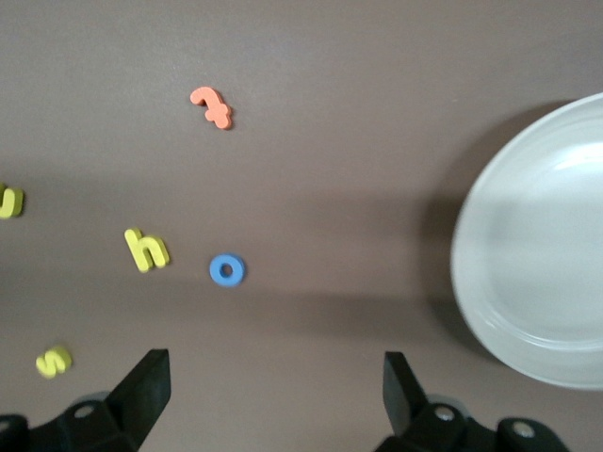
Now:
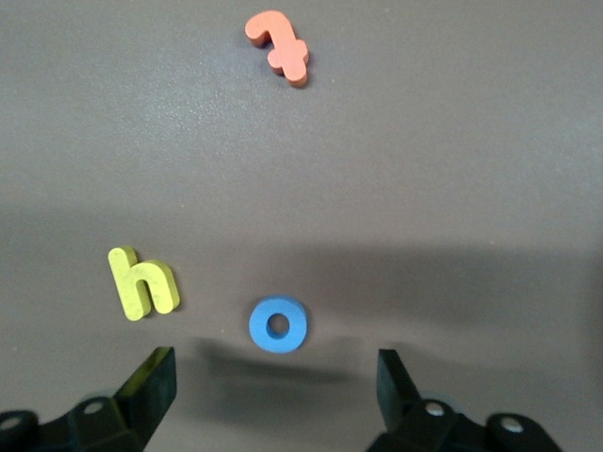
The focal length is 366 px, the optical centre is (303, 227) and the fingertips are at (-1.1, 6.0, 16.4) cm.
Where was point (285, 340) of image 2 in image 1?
[230, 278]
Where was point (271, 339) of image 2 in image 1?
[223, 278]
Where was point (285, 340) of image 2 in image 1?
[231, 279]
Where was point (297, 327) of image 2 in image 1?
[237, 271]
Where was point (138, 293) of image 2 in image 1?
[144, 255]
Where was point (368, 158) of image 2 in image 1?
[273, 169]
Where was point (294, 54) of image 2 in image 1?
[220, 112]
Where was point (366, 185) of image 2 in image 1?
[273, 185]
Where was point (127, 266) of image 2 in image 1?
[136, 240]
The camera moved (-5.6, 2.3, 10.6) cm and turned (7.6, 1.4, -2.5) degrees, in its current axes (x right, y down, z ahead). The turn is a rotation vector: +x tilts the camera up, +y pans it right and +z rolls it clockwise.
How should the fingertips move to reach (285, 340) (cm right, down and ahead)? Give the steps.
Match in image 1: (230, 278)
Lens distortion: small
Without the rotation = (230, 278) rotated by (-7.6, -1.4, 2.5) degrees = (215, 326)
Disparity in x = 215 − 285 = -70 px
Pixels from centre = 215 − 303 = -88 px
Depth = (focal length × move right − pixels from centre × move ahead) / disparity = (366 × (-5.6) − (-88) × 10.6) / (-70) = (-2049.6 − (-932.8)) / (-70) = -1116.8 / (-70) = 16.0 cm
Right of the camera = (x − centre x) × depth / focal length = (285 − 303) × 16.0 / 366 = -0.8 cm
Down from the camera = (y − centre y) × depth / focal length = (340 − 227) × 16.0 / 366 = 4.9 cm
From the fingertips = (right, down, depth) − fingertips = (-0.8, 4.9, 16.0) − (-1.1, 6.0, 16.4) = (0.3, -1.1, -0.4) cm
Would closing now pinch that exact spot? maybe
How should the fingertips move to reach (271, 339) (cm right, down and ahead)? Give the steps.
Match in image 1: (223, 278)
Lens distortion: small
Without the rotation = (223, 278) rotated by (-7.6, -1.4, 2.5) degrees = (208, 325)
Disparity in x = 208 − 271 = -63 px
Pixels from centre = 208 − 303 = -95 px
Depth = (focal length × move right − pixels from centre × move ahead) / disparity = (366 × (-5.6) − (-95) × 10.6) / (-63) = (-2049.6 − (-1007)) / (-63) = -1042.6 / (-63) = 16.5 cm
Right of the camera = (x − centre x) × depth / focal length = (271 − 303) × 16.5 / 366 = -1.4 cm
Down from the camera = (y − centre y) × depth / focal length = (339 − 227) × 16.5 / 366 = 5.0 cm
From the fingertips = (right, down, depth) − fingertips = (-1.4, 5.0, 16.5) − (-1.1, 6.0, 16.4) = (-0.3, -1.0, 0.1) cm
Would closing now pinch that exact spot? yes
